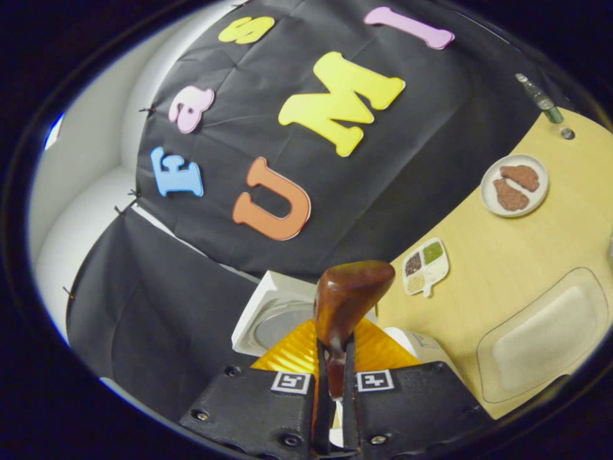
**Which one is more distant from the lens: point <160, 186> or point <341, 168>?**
Point <160, 186>

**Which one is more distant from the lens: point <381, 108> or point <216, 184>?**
Point <216, 184>

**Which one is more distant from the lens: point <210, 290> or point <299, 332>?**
Point <210, 290>

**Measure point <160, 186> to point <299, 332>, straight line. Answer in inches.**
39 inches

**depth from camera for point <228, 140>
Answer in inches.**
27 inches

